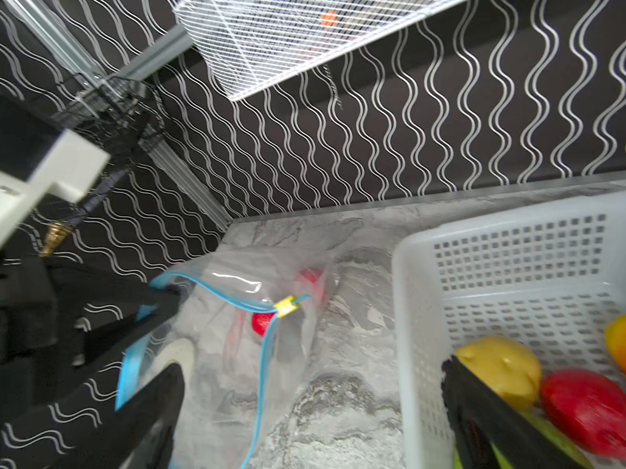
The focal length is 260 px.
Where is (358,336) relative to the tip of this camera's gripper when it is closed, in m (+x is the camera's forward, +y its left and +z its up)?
(0.303, -0.068, -0.096)

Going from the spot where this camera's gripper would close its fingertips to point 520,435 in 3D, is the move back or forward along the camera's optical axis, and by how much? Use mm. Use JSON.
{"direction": "back", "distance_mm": 31}

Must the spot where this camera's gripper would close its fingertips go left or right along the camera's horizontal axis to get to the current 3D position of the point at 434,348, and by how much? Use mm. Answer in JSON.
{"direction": "right", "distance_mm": 142}

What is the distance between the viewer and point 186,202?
73.0 cm

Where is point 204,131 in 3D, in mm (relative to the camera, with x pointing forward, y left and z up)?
(599, 250, 223)

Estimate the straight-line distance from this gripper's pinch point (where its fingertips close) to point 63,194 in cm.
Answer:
15.0

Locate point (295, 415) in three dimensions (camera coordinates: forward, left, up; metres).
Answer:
(0.372, 0.025, -0.236)

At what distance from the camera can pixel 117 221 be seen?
58.3cm

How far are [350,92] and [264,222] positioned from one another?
0.377 meters

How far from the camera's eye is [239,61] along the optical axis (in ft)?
0.999

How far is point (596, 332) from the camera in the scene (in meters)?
0.279

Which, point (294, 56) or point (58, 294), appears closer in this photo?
point (58, 294)

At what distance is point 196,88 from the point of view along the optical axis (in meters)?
0.523

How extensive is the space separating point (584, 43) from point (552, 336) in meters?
0.329

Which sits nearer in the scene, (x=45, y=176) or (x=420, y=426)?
(x=45, y=176)

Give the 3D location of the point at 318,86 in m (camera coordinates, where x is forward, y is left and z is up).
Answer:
(0.449, -0.010, 0.242)

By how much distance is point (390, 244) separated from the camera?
472 mm

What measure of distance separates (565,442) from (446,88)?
0.405 metres

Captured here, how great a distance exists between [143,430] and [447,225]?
32.8cm

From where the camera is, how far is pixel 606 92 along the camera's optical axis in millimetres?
335

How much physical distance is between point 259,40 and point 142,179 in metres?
0.506

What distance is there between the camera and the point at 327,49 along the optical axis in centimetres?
26.8

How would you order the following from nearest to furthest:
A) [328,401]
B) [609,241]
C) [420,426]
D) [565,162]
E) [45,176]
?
[45,176] → [420,426] → [609,241] → [328,401] → [565,162]

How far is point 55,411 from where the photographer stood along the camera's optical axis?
484 millimetres

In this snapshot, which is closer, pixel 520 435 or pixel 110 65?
pixel 520 435

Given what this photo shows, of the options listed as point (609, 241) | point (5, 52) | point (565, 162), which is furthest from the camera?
point (5, 52)

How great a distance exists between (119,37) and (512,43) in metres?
0.647
